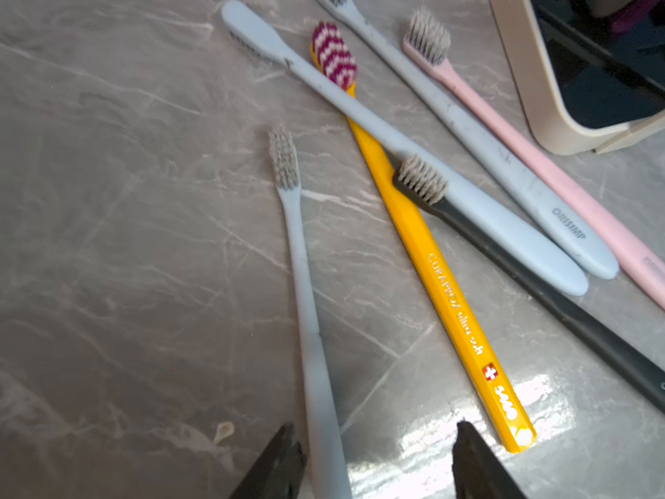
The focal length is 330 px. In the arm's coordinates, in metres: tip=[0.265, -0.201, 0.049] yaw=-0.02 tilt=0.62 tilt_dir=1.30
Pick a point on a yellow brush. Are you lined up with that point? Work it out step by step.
Yellow brush: pixel (448, 280)
Going straight down, the gripper lands at: (363, 400)
Offset right in the picture ~ 0.033 m
Offset up in the picture ~ 0.045 m
Picture right, in the arm's axes = (cos(yaw), sin(yaw)) = (cos(-0.02), sin(-0.02)) = (1.000, -0.020)
Picture up, in the arm's axes = (-sin(yaw), cos(yaw)) = (0.020, 1.000)
Move = offset right * picture right + offset up * picture up = 0.033 * (1.000, -0.020) + 0.045 * (0.020, 1.000) = (0.034, 0.044) m
New position = tip + move = (0.265, -0.201) + (0.034, 0.044) = (0.299, -0.157) m
Distance to move = sqrt(0.034**2 + 0.044**2) = 0.056 m
Lined up (within 0.02 m)? 0.056 >= 0.02, so no
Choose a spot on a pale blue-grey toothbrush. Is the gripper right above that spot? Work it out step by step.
Pale blue-grey toothbrush: pixel (310, 322)
Going straight down, the gripper lands at: (363, 400)
Offset right in the picture ~ -0.022 m
Offset up in the picture ~ 0.030 m
Picture right, in the arm's axes = (cos(yaw), sin(yaw)) = (cos(-0.02), sin(-0.02)) = (1.000, -0.020)
Picture up, in the arm's axes = (-sin(yaw), cos(yaw)) = (0.020, 1.000)
Move = offset right * picture right + offset up * picture up = -0.022 * (1.000, -0.020) + 0.030 * (0.020, 1.000) = (-0.021, 0.030) m
New position = tip + move = (0.265, -0.201) + (-0.021, 0.030) = (0.244, -0.171) m
Distance to move = sqrt((-0.021)**2 + 0.030**2) = 0.037 m
Lined up (within 0.02 m)? 0.037 >= 0.02, so no
